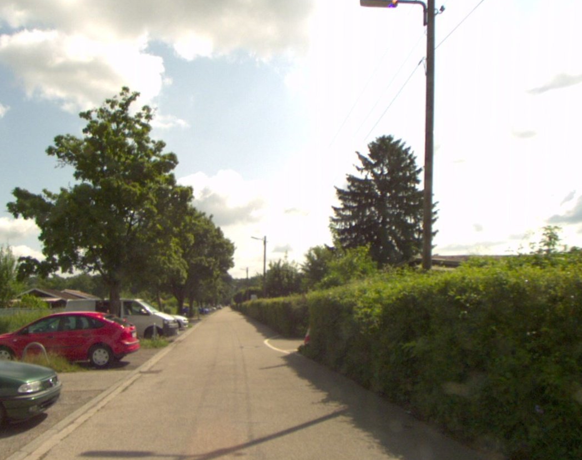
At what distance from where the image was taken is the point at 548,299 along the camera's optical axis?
15.2ft

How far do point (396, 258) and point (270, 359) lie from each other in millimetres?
33829

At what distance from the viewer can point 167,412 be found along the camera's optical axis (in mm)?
7509

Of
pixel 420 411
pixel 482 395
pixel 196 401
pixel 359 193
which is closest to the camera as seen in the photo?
pixel 482 395

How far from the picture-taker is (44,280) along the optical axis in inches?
714

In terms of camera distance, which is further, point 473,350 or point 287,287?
point 287,287

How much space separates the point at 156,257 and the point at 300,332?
709 centimetres

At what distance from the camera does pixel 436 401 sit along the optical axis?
620cm

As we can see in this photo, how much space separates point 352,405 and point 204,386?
11.2 ft

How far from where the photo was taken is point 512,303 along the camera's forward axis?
493 centimetres

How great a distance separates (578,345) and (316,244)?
1906 inches

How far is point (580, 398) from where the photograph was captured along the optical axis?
13.0 ft

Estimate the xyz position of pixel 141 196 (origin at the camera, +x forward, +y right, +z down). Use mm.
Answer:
(16945, -5161, -1130)

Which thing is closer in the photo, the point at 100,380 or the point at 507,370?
the point at 507,370

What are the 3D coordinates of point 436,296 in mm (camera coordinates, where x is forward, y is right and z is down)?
(6464, 1726, 849)

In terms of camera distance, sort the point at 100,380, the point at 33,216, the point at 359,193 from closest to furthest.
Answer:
the point at 100,380 < the point at 33,216 < the point at 359,193

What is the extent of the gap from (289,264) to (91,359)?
40011 millimetres

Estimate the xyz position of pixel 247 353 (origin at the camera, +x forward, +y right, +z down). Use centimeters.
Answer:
(1630, -154, 406)

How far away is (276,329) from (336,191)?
79.8 feet

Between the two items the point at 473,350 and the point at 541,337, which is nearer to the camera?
the point at 541,337

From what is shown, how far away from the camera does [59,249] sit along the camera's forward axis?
53.6 ft

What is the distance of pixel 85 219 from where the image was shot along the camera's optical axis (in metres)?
16.4

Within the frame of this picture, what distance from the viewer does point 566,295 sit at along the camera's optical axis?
4331mm
